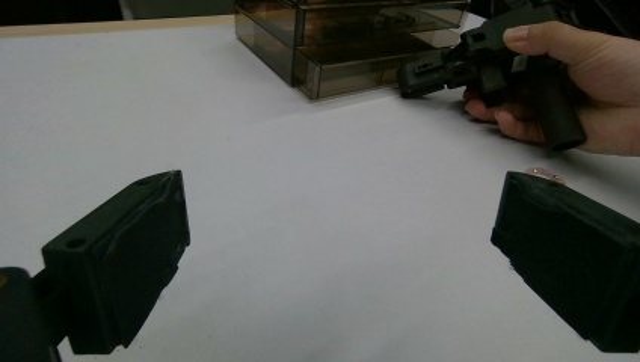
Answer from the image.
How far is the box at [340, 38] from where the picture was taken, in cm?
30.3 centimetres

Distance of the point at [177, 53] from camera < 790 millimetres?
yes

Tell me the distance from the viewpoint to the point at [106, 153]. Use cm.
20.9 centimetres

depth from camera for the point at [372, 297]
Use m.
0.160 metres

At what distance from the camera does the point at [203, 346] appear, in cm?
13.3 centimetres

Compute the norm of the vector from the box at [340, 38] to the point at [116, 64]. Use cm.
20.7 centimetres

